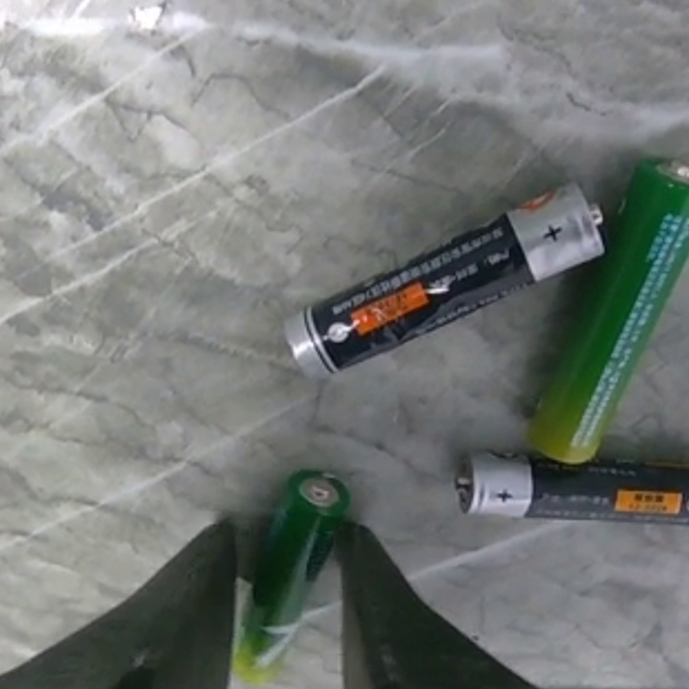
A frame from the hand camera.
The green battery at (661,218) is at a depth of 10.6 centimeters.
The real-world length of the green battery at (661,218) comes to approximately 4.4 centimeters.
